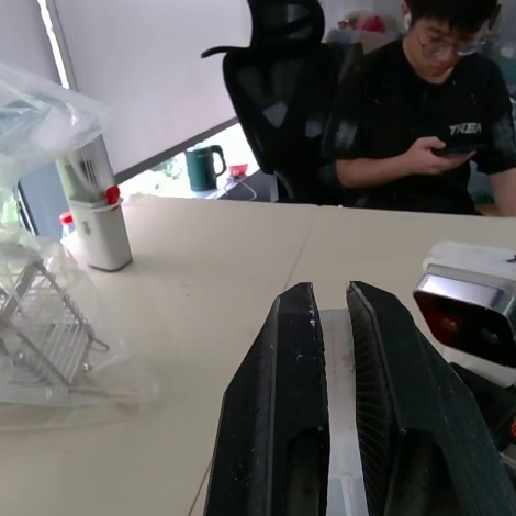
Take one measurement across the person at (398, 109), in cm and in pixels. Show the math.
Physical span ≈ 43.7 cm
Edge pixels: (334, 109), (512, 109)
Span in pixels = 512 - 334 = 178 px
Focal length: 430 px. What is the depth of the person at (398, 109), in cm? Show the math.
Depth = focal length × physical span / span in pixels = 430 × 43.7 / 178 = 105.6 cm
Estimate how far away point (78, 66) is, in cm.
100.2
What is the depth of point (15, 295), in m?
0.320
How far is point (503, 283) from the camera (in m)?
0.155
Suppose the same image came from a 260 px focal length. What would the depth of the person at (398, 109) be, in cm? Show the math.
Depth = focal length × physical span / span in pixels = 260 × 43.7 / 178 = 63.8 cm
